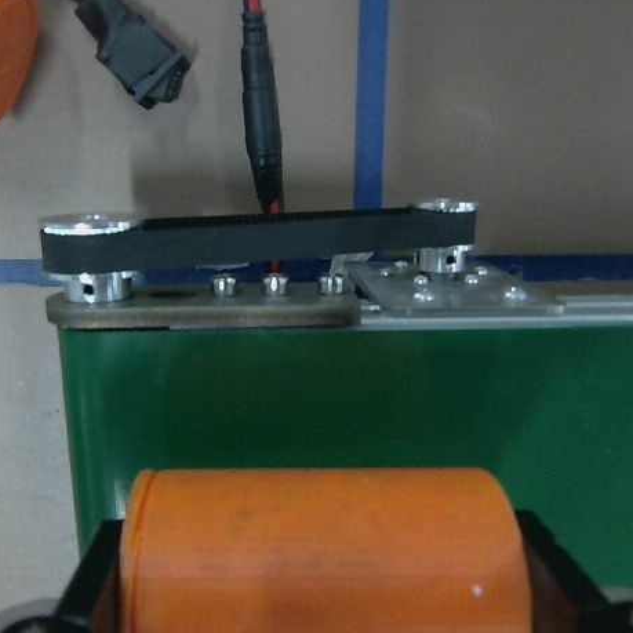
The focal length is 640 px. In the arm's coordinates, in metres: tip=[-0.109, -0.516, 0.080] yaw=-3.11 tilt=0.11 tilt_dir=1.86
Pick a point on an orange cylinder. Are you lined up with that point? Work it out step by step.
Orange cylinder: pixel (320, 544)
Going straight down, the gripper lands at: (288, 404)
Offset right in the picture: about -0.001 m
Offset up in the picture: about 0.019 m, after correcting for the viewing angle (in raw pixels, the point is below the landing spot)
Picture right, in the arm's axes = (cos(yaw), sin(yaw)) = (cos(-3.11), sin(-3.11)) = (-1.000, -0.032)
Picture up, in the arm's axes = (-sin(yaw), cos(yaw)) = (0.032, -1.000)
Move = offset right * picture right + offset up * picture up = -0.001 * (-1.000, -0.032) + 0.019 * (0.032, -1.000) = (0.002, -0.019) m
Target = tip + move = (-0.109, -0.516) + (0.002, -0.019) = (-0.107, -0.535) m
Length of the move = sqrt(0.002^2 + (-0.019)^2) = 0.019 m
Lined up (within 0.02 m)? 0.019 < 0.02, so yes
